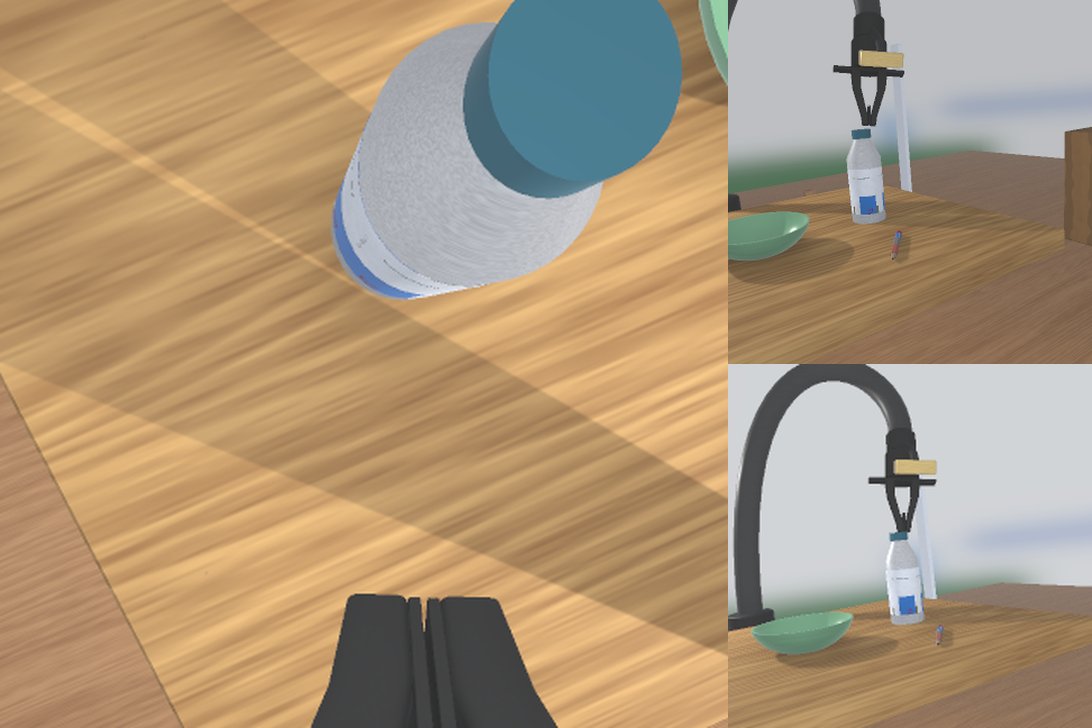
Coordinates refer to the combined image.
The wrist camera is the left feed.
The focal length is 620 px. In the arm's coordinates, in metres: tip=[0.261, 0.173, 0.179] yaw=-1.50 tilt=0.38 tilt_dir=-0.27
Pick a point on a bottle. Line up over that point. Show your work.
Bottle: at (525, 125)
Where the gripper would land: (339, 447)
Gap right in the picture ≈ 0.012 m
Gap up in the picture ≈ 0.077 m
Picture right, in the arm's axes = (cos(yaw), sin(yaw)) = (cos(-1.50), sin(-1.50)) = (0.071, -0.997)
Picture up, in the arm's axes = (-sin(yaw), cos(yaw)) = (0.997, 0.071)
Move = gap right · picture right + gap up · picture up = 0.012 · (0.071, -0.997) + 0.077 · (0.997, 0.071) = (0.078, -0.006) m
Target = tip + move = (0.261, 0.173) + (0.078, -0.006) = (0.339, 0.167) m
Length of the move = √(0.078² + (-0.006)²) = 0.078 m
Lined up to begin with (within 0.02 m)? 0.078 ≥ 0.02, so no
